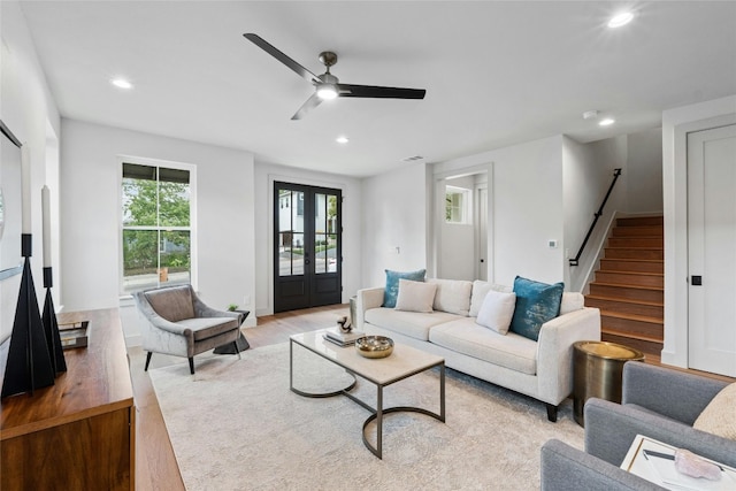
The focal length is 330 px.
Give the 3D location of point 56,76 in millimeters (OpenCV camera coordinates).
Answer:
(-2537, -1379, 2684)

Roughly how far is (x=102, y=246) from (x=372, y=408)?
363cm

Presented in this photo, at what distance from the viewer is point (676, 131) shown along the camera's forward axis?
3330 mm

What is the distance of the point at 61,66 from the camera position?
2531 mm

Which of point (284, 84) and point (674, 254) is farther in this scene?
point (674, 254)

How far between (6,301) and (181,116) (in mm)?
2581

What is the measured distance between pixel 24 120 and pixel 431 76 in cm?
277

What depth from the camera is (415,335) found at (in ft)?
10.6

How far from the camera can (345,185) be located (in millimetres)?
6742

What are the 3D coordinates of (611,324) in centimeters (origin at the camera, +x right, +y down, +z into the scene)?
(301, 98, 407)

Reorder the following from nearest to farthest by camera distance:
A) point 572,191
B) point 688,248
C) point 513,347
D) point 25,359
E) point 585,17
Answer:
point 25,359, point 585,17, point 513,347, point 688,248, point 572,191

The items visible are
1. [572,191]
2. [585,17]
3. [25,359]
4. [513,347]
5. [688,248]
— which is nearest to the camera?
[25,359]

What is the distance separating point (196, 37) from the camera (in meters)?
2.17

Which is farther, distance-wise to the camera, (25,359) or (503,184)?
(503,184)

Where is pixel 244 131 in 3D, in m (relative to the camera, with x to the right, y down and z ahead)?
(-1.51, -1.39, 4.02)

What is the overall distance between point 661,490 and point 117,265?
4868 millimetres

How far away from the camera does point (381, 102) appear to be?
10.5ft

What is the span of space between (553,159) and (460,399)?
3277 millimetres

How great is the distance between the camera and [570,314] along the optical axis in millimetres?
2570

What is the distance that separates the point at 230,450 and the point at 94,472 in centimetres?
112

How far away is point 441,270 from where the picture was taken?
5777mm

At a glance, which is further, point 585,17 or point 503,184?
point 503,184

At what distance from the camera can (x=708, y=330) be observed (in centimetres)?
321
